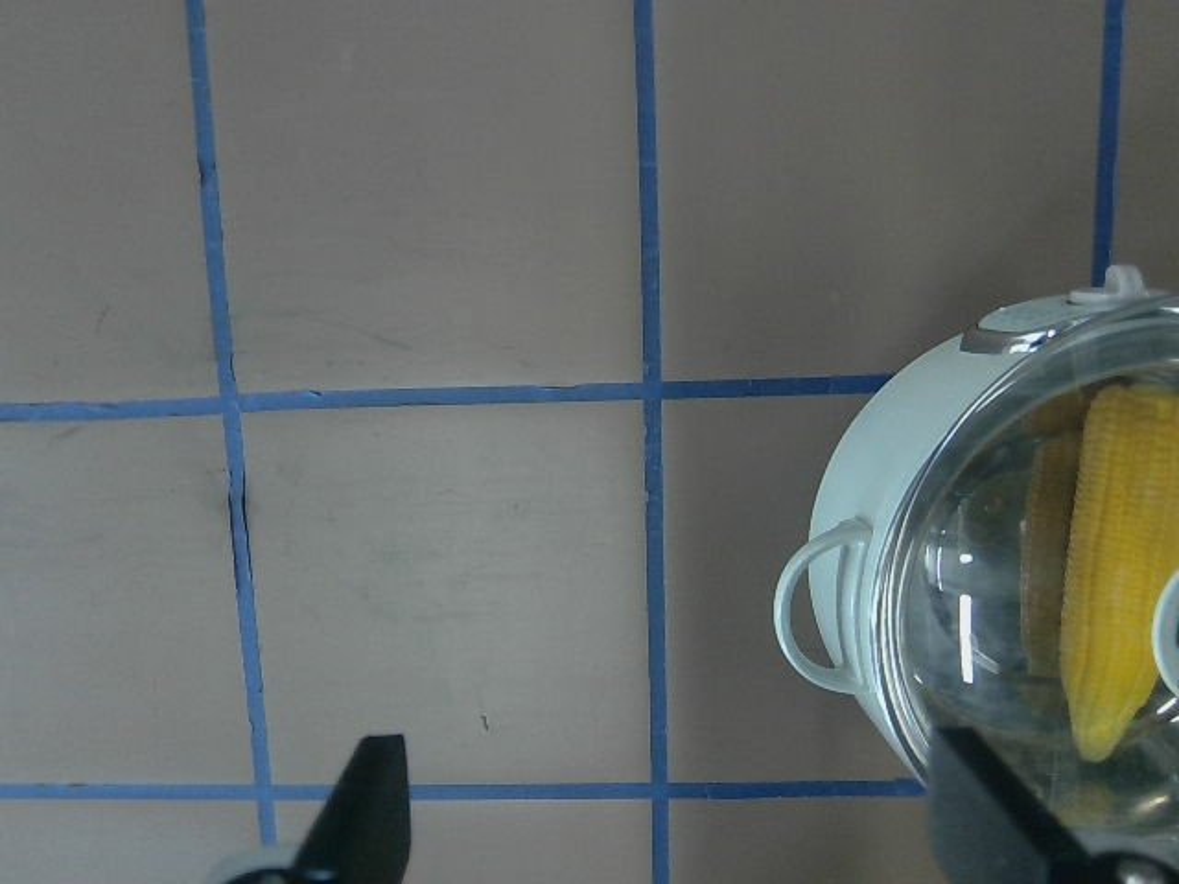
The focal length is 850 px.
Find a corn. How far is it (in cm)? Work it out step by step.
Pixel: (1115, 608)
Endpoints: (1104, 757), (1138, 386)
Apparent size = √((1138 - 1104)² + (757 - 386)²) = 373 px
Real size ≈ 17.8 cm
Distance from the camera = focal length · real size / apparent size = 850 · 17.8 / 373 = 40.6 cm
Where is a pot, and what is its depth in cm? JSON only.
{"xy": [866, 535], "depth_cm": 35.3}
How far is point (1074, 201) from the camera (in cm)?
45.0
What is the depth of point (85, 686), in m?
0.513
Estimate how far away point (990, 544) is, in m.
0.438
